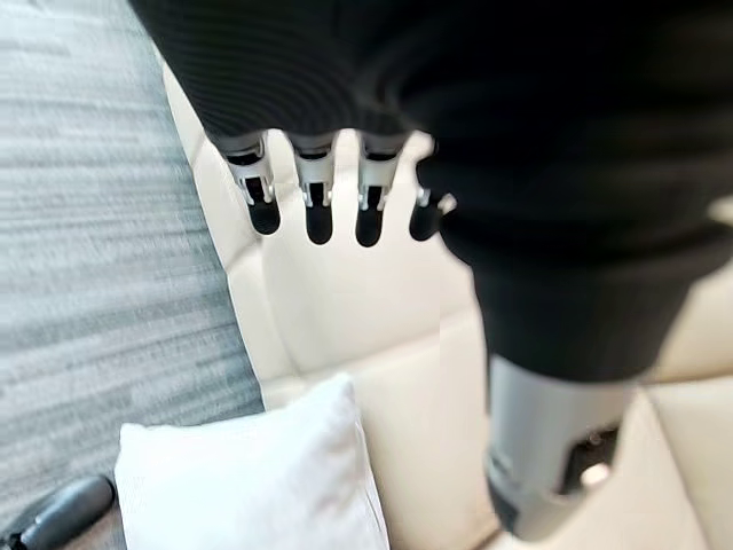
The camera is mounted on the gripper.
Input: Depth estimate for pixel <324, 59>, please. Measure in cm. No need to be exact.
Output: 6 centimetres
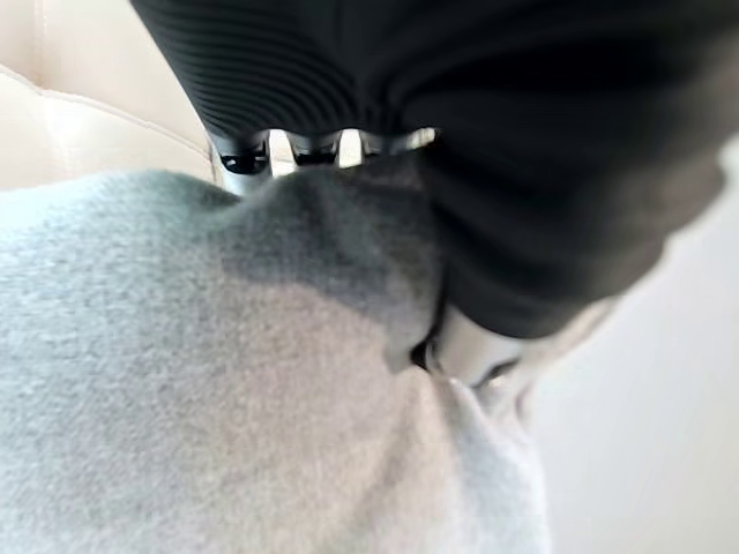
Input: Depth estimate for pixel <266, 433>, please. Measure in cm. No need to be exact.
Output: 9 centimetres
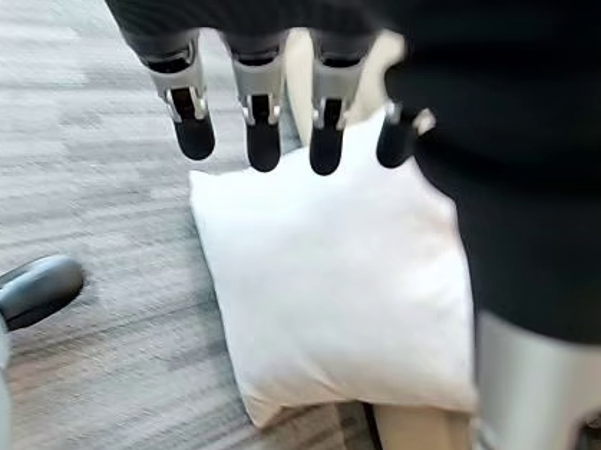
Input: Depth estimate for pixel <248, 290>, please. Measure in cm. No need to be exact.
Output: 64 centimetres
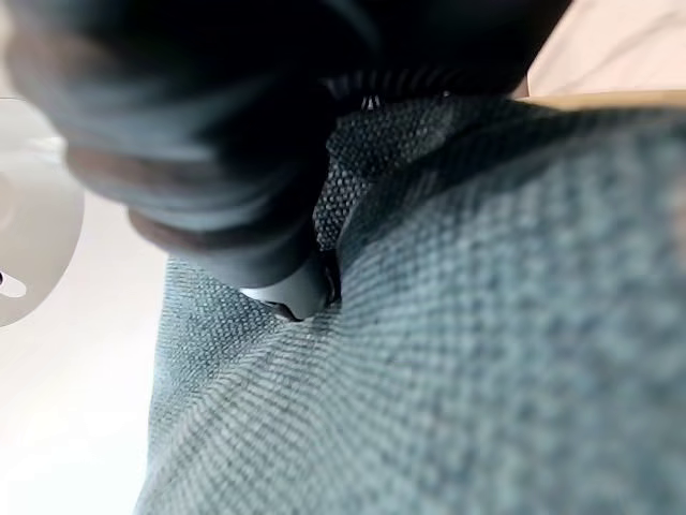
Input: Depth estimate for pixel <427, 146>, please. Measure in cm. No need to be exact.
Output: 8 centimetres
